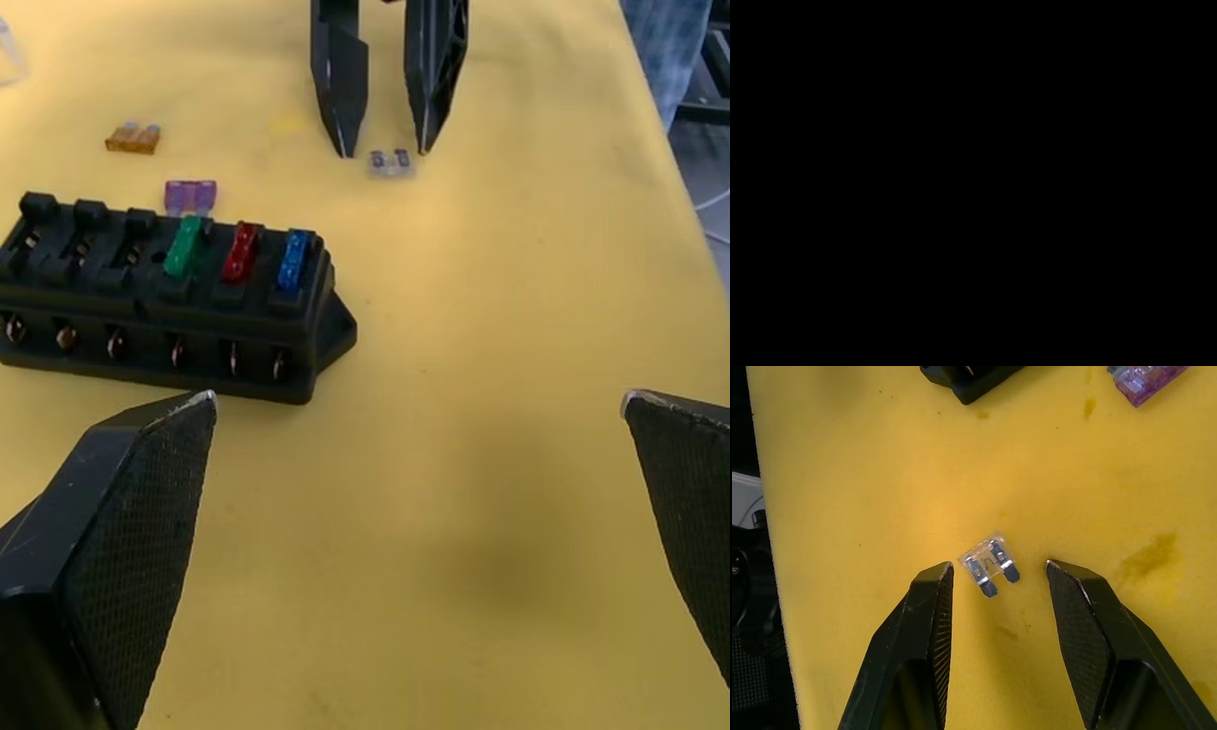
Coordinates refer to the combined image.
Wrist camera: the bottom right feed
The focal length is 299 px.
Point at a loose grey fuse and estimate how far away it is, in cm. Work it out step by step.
Location: (991, 566)
Opposite edges: (973, 578), (1009, 555)
Size in pixels = √((1009 − 973)² + (578 − 555)²) = 43 px
True size ≈ 1.6 cm
Distance = focal length × true size / size in pixels = 299 × 1.6 / 43 = 11.1 cm
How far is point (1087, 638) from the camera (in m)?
0.07
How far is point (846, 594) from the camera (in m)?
0.14
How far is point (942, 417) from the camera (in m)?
0.13
